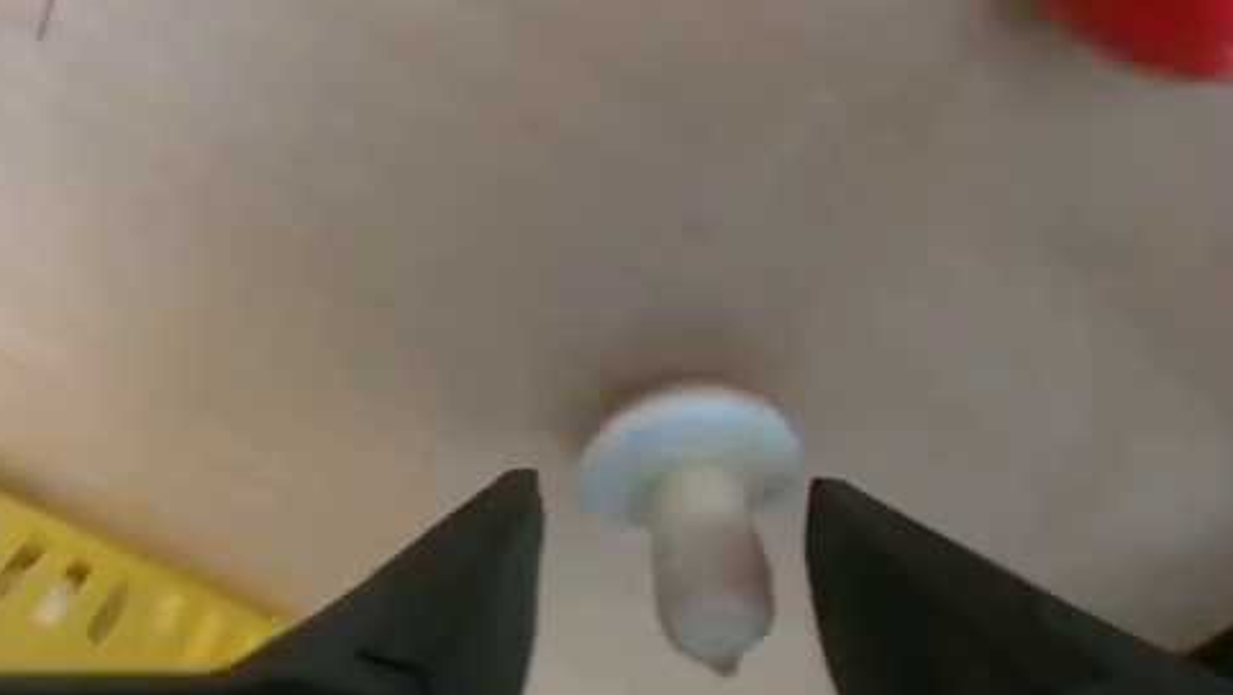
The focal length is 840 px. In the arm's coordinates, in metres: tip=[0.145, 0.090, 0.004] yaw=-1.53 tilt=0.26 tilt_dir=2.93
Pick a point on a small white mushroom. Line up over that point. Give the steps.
Small white mushroom: at (693, 506)
Spot straight below the gripper: (687, 507)
Offset right in the image ≈ 0.000 m
Offset up in the image ≈ 0.005 m
Image right, in the arm's axes = (cos(yaw), sin(yaw)) = (cos(-1.53), sin(-1.53)) = (0.041, -0.999)
Image up, in the arm's axes = (-sin(yaw), cos(yaw)) = (0.999, 0.041)
Move = offset right × image right + offset up × image up = 0.000 × (0.041, -0.999) + 0.005 × (0.999, 0.041) = (0.005, 0.000) m
Target = tip + move = (0.145, 0.090) + (0.005, 0.000) = (0.150, 0.090) m
Distance to move = √(0.005² + 0.000²) = 0.005 m
Lined up before moving (within 0.02 m)? 0.005 < 0.02, so yes
